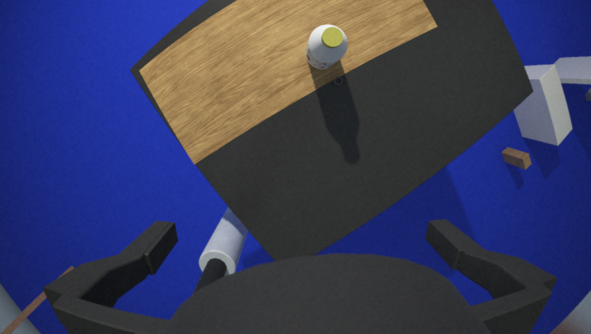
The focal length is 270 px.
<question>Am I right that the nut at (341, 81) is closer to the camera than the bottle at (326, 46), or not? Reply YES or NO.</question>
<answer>NO</answer>
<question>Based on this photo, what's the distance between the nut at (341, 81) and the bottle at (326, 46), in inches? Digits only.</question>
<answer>5</answer>
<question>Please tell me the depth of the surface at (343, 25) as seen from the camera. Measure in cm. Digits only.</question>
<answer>49</answer>
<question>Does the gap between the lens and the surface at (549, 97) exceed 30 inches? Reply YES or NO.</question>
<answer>YES</answer>
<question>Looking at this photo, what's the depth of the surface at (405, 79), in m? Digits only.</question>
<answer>0.51</answer>
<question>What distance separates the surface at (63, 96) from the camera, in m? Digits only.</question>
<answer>1.38</answer>
